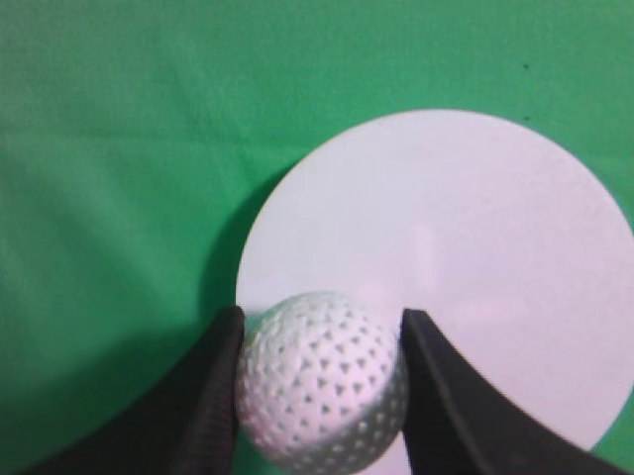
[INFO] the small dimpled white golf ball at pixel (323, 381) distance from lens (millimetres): 95
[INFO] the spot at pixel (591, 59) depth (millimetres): 144
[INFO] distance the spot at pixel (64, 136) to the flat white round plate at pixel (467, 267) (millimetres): 158
